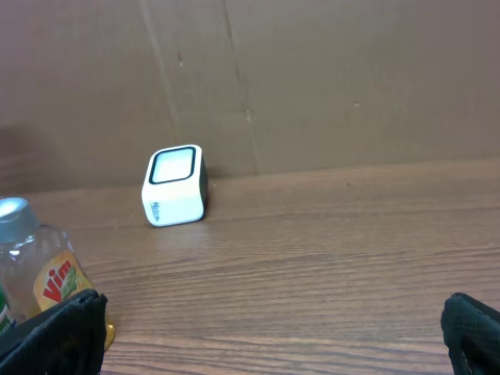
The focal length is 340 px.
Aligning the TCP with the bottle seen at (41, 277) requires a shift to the left.
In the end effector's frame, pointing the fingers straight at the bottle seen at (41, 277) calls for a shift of 195 mm to the left and 107 mm down.
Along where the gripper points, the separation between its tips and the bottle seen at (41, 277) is 141 mm.
